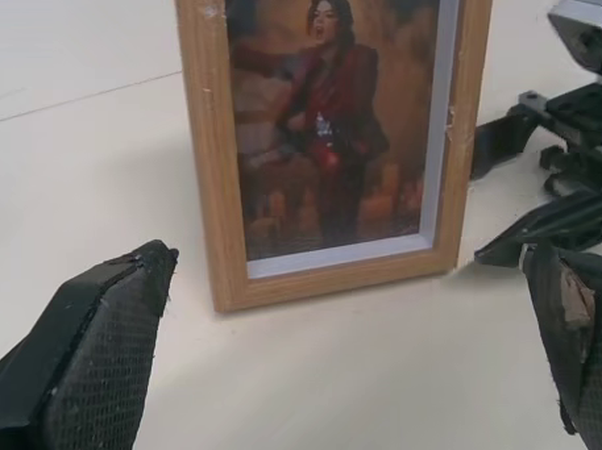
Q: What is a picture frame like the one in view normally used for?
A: It is used to hold and display a photo or picture.
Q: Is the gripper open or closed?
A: The gripper is open, with its two fingers far apart.
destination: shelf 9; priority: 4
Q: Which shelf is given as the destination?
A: Shelf 9
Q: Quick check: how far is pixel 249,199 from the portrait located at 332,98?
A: 5 cm
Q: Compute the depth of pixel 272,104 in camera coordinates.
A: 20 cm
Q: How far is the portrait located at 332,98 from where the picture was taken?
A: 20 cm
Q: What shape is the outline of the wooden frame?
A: The wooden frame is rectangular.
